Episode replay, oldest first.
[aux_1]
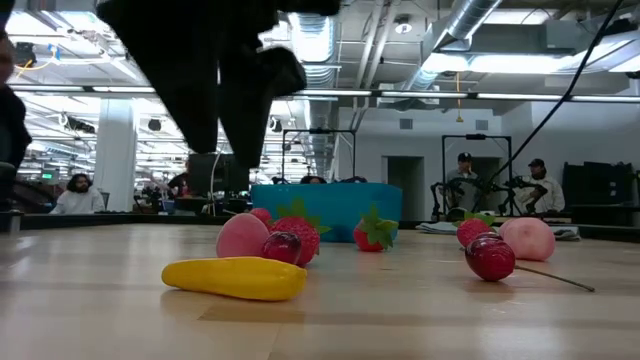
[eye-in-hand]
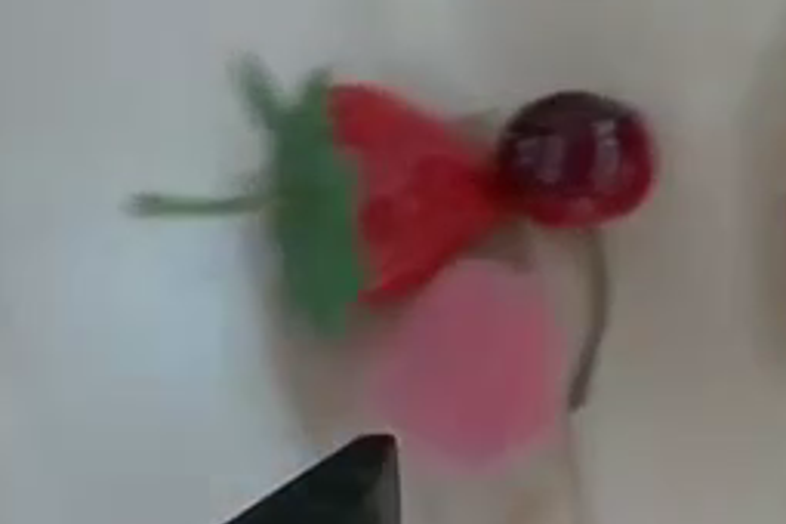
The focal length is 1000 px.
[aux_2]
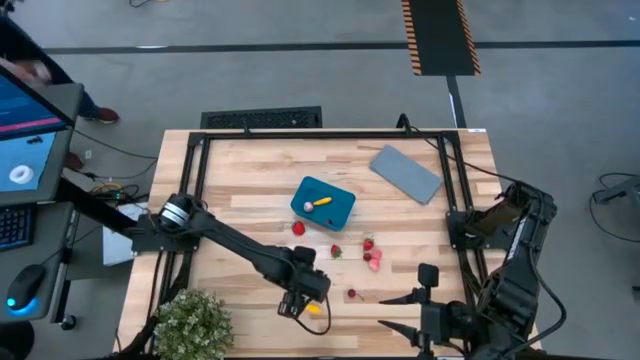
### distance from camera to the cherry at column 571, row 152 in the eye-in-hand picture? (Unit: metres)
0.146 m

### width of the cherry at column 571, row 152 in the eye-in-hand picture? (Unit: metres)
0.024 m

